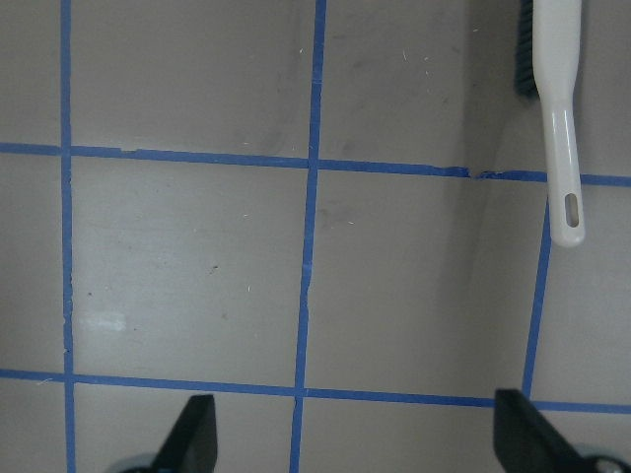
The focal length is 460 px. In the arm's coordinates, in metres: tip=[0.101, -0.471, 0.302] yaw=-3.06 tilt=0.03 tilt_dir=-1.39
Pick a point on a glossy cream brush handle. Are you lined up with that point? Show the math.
Glossy cream brush handle: pixel (555, 17)
Spot straight below the gripper: (332, 272)
Error right in the picture: about 0.187 m
Error up in the picture: about 0.220 m
Picture right, in the arm's axes = (cos(yaw), sin(yaw)) = (cos(-3.06), sin(-3.06)) = (-0.997, -0.082)
Picture up, in the arm's axes = (-sin(yaw), cos(yaw)) = (0.082, -0.997)
Move = error right * picture right + error up * picture up = 0.187 * (-0.997, -0.082) + 0.220 * (0.082, -0.997) = (-0.168, -0.235) m
New position = tip + move = (0.101, -0.471) + (-0.168, -0.235) = (-0.067, -0.706) m
Distance to move = sqrt((-0.168)^2 + (-0.235)^2) = 0.289 m
Lined up (within 0.02 m)? 0.289 >= 0.02, so no
